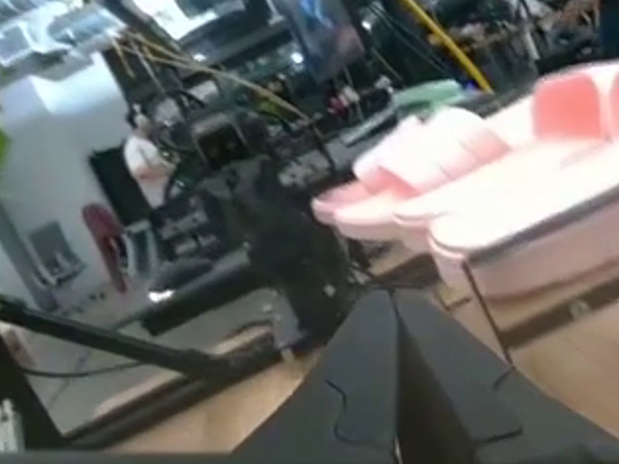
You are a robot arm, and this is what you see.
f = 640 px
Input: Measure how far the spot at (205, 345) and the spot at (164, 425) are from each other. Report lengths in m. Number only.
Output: 0.223
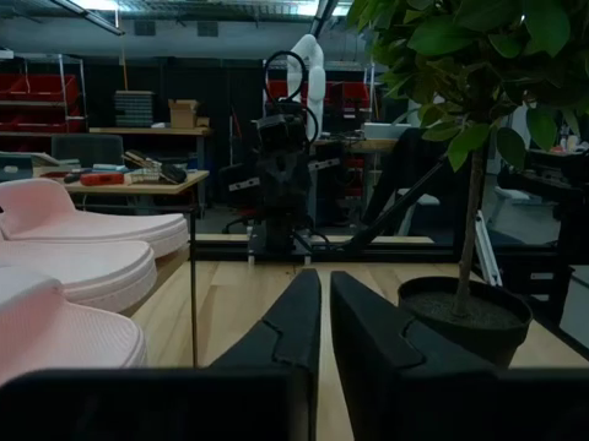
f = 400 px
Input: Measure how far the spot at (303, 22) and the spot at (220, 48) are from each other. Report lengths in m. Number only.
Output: 1.076
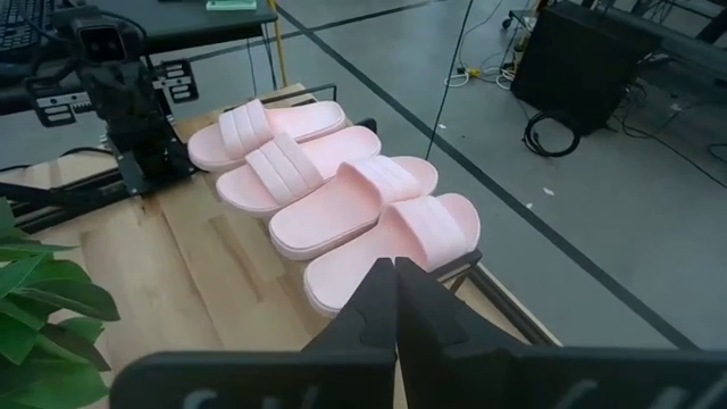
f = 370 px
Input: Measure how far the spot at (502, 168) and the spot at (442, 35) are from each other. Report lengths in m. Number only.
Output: 1.634
